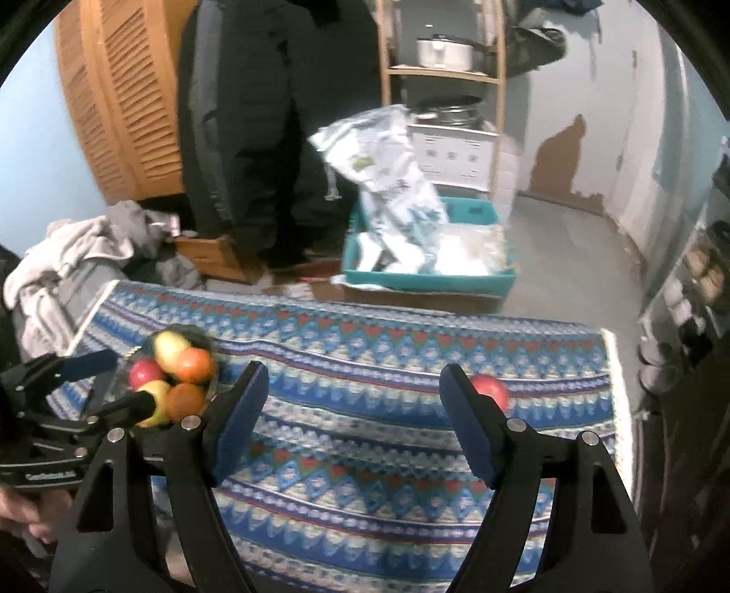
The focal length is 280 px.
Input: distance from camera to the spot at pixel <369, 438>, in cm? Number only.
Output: 32.5
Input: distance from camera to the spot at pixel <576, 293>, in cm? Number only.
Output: 86.7
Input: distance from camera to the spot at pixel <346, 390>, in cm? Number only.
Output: 37.0
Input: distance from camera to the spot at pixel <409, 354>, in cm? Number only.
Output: 38.9
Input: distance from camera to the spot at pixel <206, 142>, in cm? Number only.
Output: 51.0
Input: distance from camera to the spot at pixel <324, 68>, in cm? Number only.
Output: 45.1
